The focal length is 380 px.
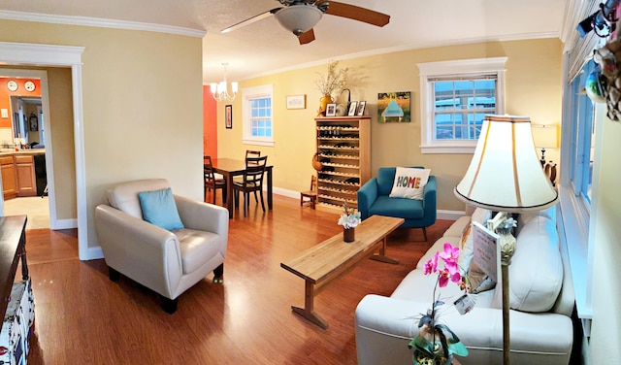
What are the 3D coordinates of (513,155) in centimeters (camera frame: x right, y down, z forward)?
(70, -9, 131)

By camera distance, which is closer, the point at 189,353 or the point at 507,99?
the point at 189,353

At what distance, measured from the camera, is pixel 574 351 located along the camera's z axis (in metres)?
1.74

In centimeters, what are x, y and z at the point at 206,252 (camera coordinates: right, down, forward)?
(-85, 57, 309)

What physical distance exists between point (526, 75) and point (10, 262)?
526 centimetres

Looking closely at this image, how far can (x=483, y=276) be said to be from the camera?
210cm

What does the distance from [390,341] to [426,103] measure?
168 inches

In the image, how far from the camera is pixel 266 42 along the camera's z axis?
4.85m

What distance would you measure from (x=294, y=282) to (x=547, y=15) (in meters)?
3.58

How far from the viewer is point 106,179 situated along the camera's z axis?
12.9ft

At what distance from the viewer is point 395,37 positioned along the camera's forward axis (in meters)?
4.70

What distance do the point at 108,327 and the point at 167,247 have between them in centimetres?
67

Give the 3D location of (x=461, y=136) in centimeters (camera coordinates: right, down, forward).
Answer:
(207, -63, 524)

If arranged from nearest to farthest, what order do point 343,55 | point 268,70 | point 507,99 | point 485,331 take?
1. point 485,331
2. point 507,99
3. point 343,55
4. point 268,70

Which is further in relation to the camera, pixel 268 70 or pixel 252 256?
pixel 268 70

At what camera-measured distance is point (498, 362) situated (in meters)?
1.47

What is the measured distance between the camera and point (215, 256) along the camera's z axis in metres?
3.27

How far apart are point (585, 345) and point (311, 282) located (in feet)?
4.76

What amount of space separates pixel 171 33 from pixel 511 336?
409 centimetres

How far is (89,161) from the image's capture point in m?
3.84

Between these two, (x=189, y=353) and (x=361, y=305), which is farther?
(x=189, y=353)

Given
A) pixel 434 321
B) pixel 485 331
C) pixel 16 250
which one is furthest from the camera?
pixel 16 250

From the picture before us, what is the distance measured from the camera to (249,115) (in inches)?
329
